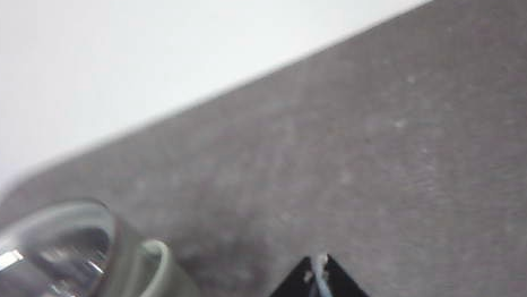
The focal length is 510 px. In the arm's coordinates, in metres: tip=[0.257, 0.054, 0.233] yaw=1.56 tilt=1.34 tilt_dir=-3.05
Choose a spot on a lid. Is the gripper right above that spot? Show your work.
Lid: pixel (26, 286)
Going straight down, the gripper lands: below the picture
Offset right in the picture ≈ -0.357 m
Offset up in the picture ≈ 0.234 m
Picture right, in the arm's axes = (cos(yaw), sin(yaw)) = (cos(1.56), sin(1.56)) = (0.011, 1.000)
Picture up, in the arm's axes = (-sin(yaw), cos(yaw)) = (-1.000, 0.011)
Move = offset right × picture right + offset up × picture up = -0.357 × (0.011, 1.000) + 0.234 × (-1.000, 0.011) = (-0.238, -0.354) m
New position = tip + move = (0.257, 0.054) + (-0.238, -0.354) = (0.019, -0.300) m
Length of the move = √((-0.238)² + (-0.354)²) = 0.427 m
Lined up (within 0.02 m)? 0.427 ≥ 0.02, so no
